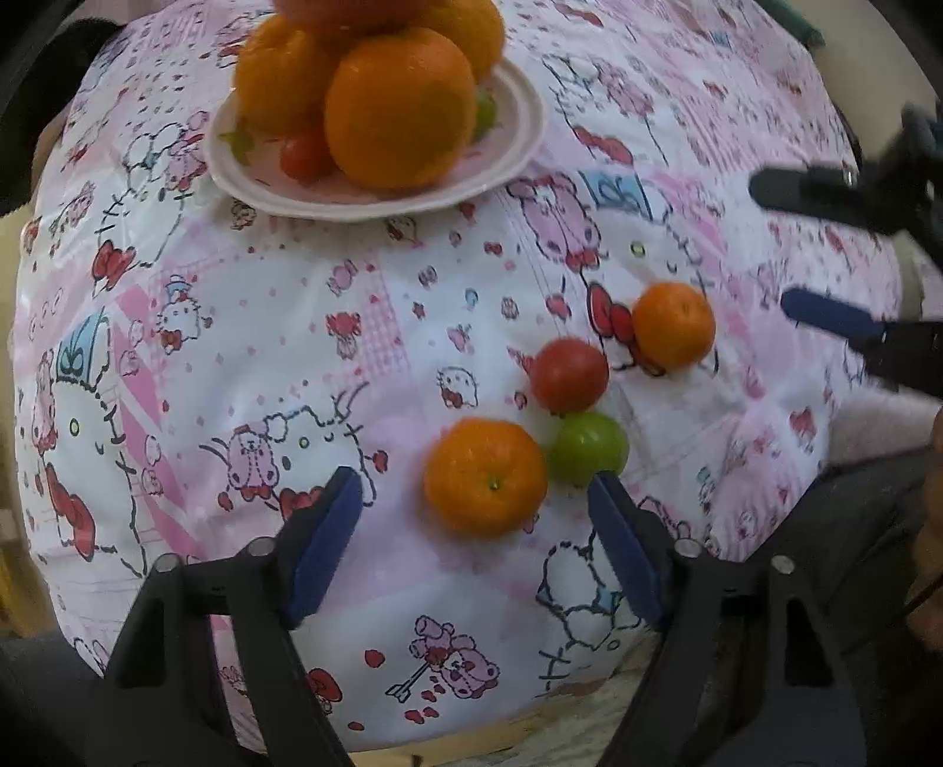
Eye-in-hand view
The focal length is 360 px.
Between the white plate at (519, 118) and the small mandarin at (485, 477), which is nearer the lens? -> small mandarin
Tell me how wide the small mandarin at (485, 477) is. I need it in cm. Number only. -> 4.4
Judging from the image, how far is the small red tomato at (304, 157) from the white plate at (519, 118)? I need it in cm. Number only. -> 12.4
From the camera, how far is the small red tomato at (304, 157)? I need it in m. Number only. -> 0.140
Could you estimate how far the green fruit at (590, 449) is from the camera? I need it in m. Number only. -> 0.134
